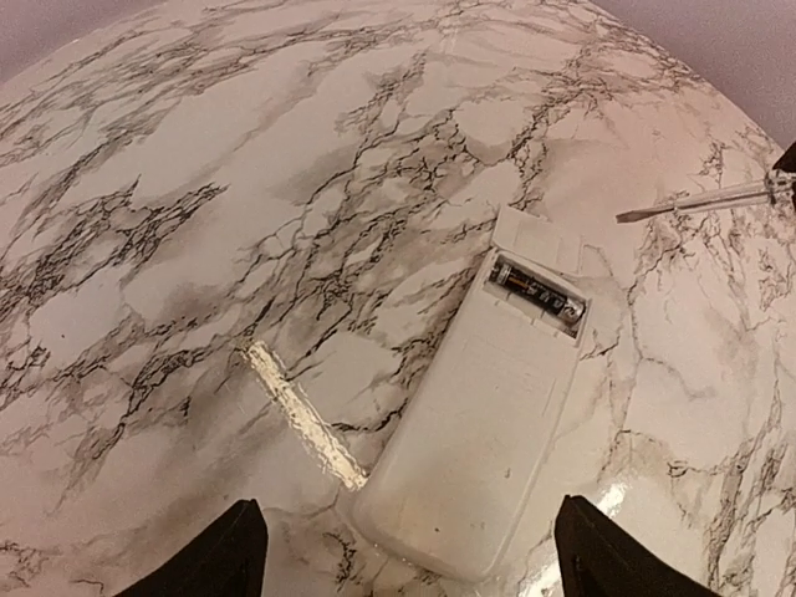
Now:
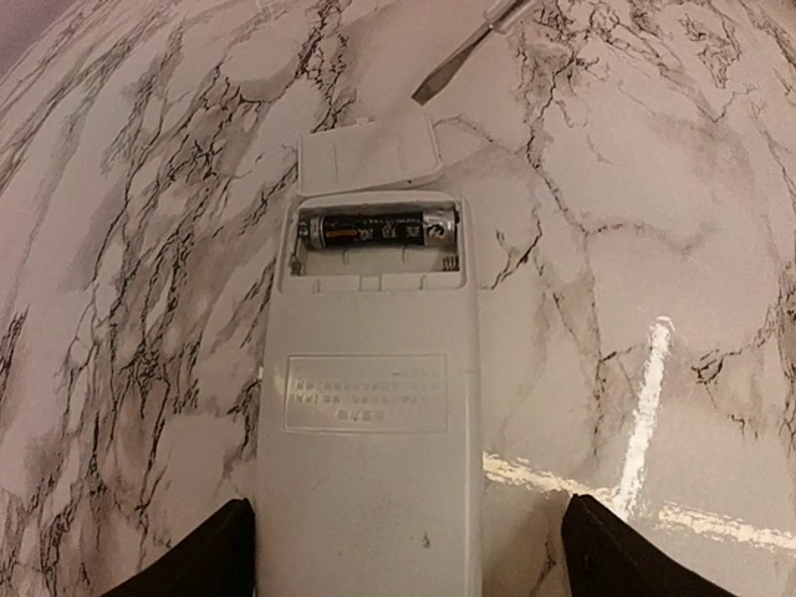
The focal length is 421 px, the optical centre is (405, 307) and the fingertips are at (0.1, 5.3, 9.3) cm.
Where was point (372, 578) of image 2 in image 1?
[467, 481]
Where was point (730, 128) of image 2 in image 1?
[754, 339]
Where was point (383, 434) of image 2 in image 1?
[508, 402]
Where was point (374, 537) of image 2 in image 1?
[480, 457]
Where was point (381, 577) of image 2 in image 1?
[472, 482]
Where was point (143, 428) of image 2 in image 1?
[314, 326]
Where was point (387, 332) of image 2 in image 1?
[529, 349]
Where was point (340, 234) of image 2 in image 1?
[516, 282]
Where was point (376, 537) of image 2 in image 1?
[480, 458]
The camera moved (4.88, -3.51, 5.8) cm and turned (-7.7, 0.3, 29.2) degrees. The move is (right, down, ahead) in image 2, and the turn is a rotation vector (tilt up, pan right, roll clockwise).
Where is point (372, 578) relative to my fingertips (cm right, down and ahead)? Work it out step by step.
Match in image 1: (467, 481)
Lens distortion: too large to triangulate
Depth by eye: about 7.8 cm
Right of the camera: about -0.7 cm
Down from the camera: about 5.9 cm
From the fingertips = (right, down, depth) - fingertips = (-0.7, 5.9, 7.8) - (0.1, 5.3, 9.3) = (-0.8, 0.6, -1.5) cm
If I closed now, would that point be between the fingertips? yes
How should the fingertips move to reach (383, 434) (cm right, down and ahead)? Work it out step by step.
Match in image 1: (508, 402)
Lens distortion: small
Corrected for the turn = (508, 402) rotated by (7.7, -0.3, -29.2) degrees = (523, 286)
Parallax in y = 286 - 434 = -148 px
Pixels from centre = 286 - 307 = -21 px
Depth = (focal length * move down - pixels from centre * move ahead) / parallax = (421 * (-3.51) - (-21) * 5.8) / (-148) = (-1477.71 - (-121.8)) / (-148) = -1355.91 / (-148) = 9.2 cm
Right of the camera = (x - centre x) * depth / focal length = (383 - 405) * 9.2 / 421 = -0.5 cm
Down from the camera = (y - centre y) * depth / focal length = (434 - 307) * 9.2 / 421 = 2.8 cm
From the fingertips = (right, down, depth) - fingertips = (-0.5, 2.8, 9.2) - (0.1, 5.3, 9.3) = (-0.6, -2.5, -0.1) cm
If I closed now, would that point be between the fingertips? no
